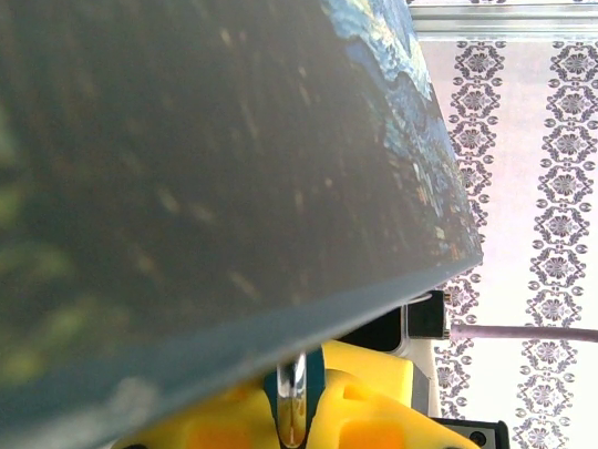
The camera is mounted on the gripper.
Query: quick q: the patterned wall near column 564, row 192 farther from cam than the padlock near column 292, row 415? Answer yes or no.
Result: yes
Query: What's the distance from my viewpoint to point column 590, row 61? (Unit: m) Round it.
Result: 0.64
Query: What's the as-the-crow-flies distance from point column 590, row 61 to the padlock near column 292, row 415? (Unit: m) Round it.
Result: 0.76
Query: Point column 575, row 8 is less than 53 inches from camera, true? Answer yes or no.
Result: yes
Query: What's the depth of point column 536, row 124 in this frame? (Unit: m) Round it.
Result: 0.65
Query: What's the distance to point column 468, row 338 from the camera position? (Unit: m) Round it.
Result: 0.63
